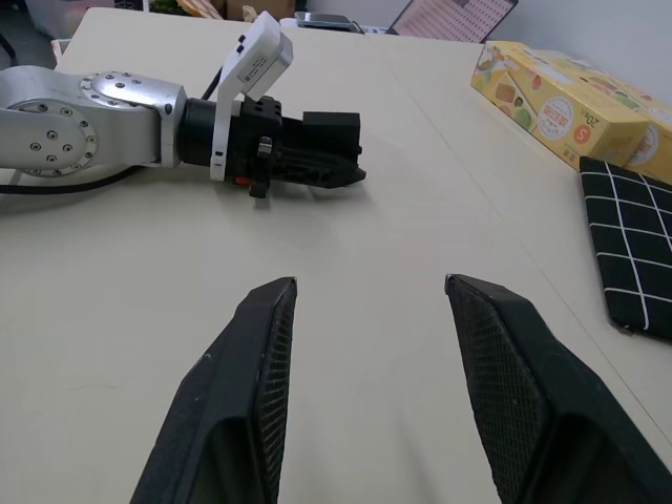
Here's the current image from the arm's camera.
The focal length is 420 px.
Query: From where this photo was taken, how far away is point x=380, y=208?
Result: 34.2 cm
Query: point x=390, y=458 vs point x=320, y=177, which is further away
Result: point x=320, y=177
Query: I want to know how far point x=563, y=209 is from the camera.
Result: 39.7 cm
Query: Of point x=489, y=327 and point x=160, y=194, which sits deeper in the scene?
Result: point x=160, y=194
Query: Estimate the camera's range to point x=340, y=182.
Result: 32.4 cm
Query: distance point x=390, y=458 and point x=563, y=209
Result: 31.2 cm
